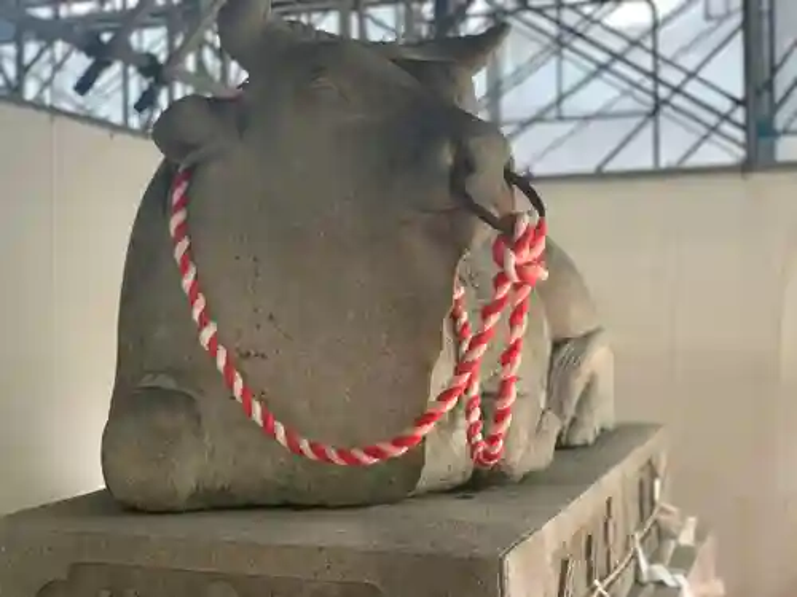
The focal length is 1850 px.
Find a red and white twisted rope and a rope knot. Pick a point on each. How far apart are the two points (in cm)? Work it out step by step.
Red and white twisted rope: at (466, 366), depth ≈ 211.4 cm
Rope knot: at (522, 252), depth ≈ 204.6 cm
Gap in the image plane ≈ 14.2 cm
Depth gap = 211.4 - 204.6 = 6.8 cm
Straight-line distance = √(gap in the image plane² + depth gap²) = √(14.2² + 6.8²) = 15.7 cm
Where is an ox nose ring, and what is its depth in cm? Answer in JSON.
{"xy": [493, 217], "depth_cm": 206.5}
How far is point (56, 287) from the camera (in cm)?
276.0
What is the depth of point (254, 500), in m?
2.204
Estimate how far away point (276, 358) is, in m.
2.166
